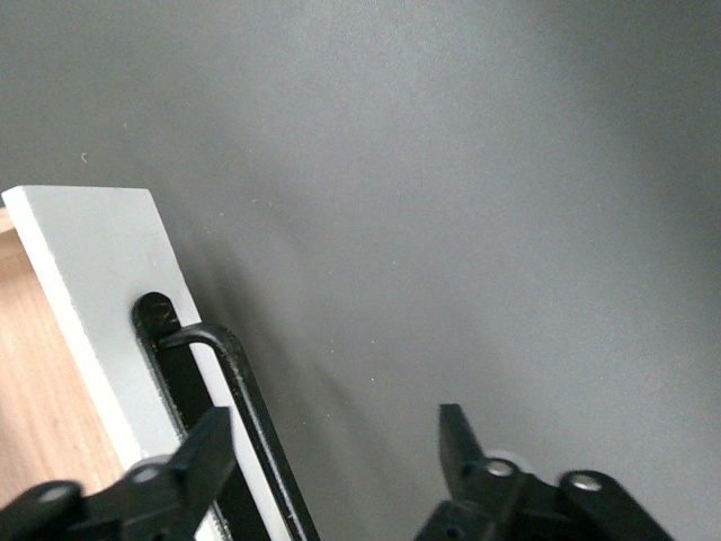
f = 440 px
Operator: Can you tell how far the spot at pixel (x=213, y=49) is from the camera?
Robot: Depth: 327 mm.
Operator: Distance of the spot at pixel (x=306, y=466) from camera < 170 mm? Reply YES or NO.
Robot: NO
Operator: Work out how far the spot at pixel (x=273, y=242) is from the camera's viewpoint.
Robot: Approximately 348 mm.
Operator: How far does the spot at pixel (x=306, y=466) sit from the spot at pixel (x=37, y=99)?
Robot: Estimated: 377 mm.
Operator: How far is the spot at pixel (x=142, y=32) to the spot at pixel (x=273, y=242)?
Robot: roughly 189 mm
